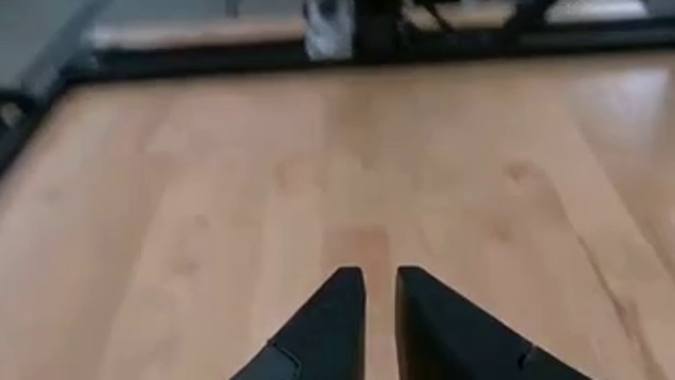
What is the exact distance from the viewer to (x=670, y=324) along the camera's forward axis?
0.38m

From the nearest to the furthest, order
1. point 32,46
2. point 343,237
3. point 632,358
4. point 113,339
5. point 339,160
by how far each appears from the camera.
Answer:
point 632,358 → point 113,339 → point 343,237 → point 339,160 → point 32,46

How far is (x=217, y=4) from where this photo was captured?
3.44 m

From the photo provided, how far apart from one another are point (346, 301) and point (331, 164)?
461 mm

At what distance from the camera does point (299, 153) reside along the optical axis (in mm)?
566

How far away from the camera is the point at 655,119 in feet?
1.91

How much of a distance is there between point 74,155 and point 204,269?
23.0 centimetres

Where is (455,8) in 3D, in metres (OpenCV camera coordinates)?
(0.156, -0.239, 0.808)

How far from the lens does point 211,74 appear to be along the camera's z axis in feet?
2.34

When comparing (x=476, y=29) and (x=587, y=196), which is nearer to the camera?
(x=587, y=196)

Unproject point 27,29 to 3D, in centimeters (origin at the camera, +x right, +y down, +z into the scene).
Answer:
(-169.1, -87.5, 327.8)

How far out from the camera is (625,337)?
0.37 metres

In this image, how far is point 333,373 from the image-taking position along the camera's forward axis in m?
0.07

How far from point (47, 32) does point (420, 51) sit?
309.9 centimetres

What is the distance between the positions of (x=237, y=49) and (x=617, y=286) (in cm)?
50.2

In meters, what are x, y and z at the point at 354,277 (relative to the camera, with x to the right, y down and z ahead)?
(0.003, 0.014, 0.099)

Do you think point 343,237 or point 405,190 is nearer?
point 343,237

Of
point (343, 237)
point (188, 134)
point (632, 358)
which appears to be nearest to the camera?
point (632, 358)

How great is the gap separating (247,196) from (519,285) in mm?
231

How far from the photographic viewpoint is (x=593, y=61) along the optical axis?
691 millimetres

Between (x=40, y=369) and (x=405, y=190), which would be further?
(x=405, y=190)

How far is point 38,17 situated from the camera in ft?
11.28

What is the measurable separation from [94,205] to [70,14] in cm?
335.6
